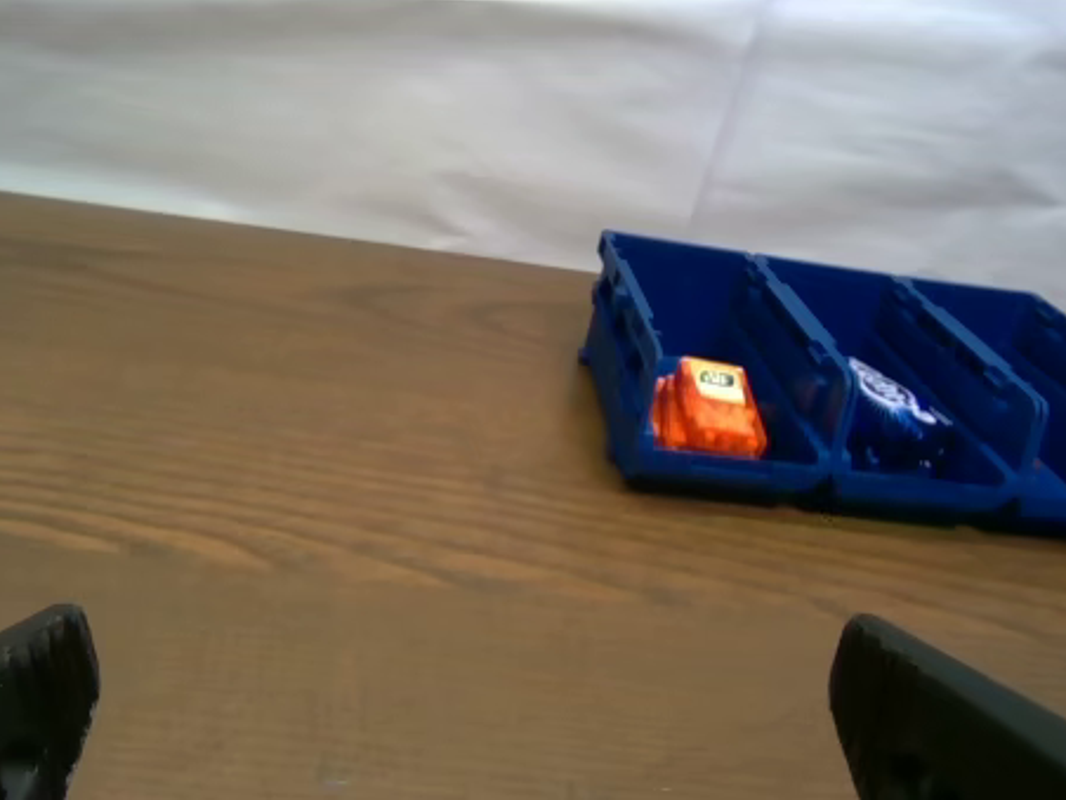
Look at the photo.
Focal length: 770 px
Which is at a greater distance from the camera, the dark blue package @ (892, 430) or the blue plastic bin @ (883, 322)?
The blue plastic bin
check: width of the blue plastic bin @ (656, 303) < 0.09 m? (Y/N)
N
